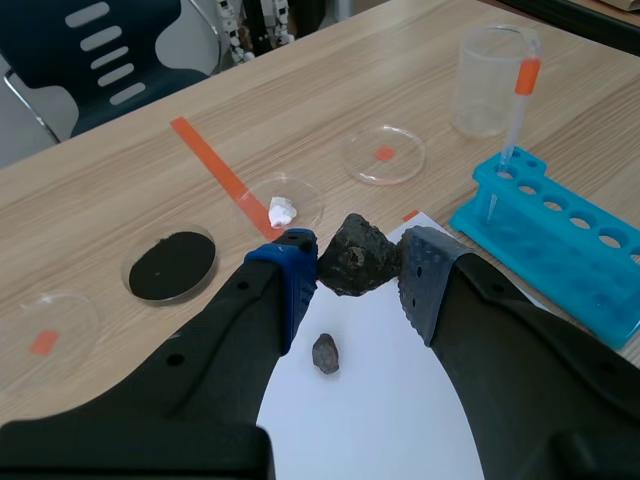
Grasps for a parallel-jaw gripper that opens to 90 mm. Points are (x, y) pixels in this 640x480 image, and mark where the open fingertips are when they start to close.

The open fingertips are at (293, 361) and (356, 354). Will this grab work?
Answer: Yes

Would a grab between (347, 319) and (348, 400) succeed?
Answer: No

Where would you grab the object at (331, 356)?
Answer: [[299, 357], [350, 355]]

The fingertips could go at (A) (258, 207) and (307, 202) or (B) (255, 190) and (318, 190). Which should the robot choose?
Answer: A

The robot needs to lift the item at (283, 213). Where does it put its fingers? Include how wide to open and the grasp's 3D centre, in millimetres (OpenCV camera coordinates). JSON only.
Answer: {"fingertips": [[259, 220], [306, 209]], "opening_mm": 48, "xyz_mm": [-40, -32, 391]}

